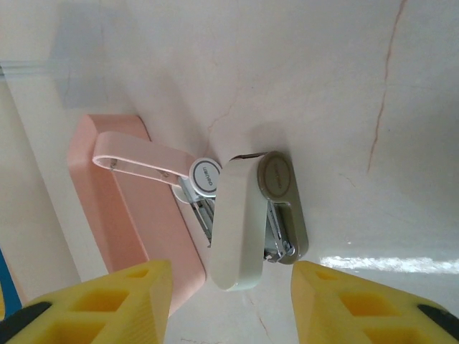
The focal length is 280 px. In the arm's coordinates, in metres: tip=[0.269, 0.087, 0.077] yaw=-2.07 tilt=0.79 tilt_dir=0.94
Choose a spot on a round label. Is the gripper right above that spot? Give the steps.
Round label: pixel (206, 173)
Going straight down, the gripper lands at: (329, 205)
Error right in the image ≈ -0.077 m
Error up in the image ≈ -0.001 m
Image right, in the arm's axes = (cos(yaw), sin(yaw)) = (cos(-2.07), sin(-2.07)) = (-0.479, -0.878)
Image up, in the arm's axes = (-sin(yaw), cos(yaw)) = (0.878, -0.479)
Move = error right * image right + error up * image up = -0.077 * (-0.479, -0.878) + (-0.001) * (0.878, -0.479) = (0.036, 0.068) m
Target = tip + move = (0.269, 0.087) + (0.036, 0.068) = (0.305, 0.155) m
Distance to move = sqrt(0.036^2 + 0.068^2) = 0.077 m
Lined up (within 0.02 m)? 0.077 >= 0.02, so no
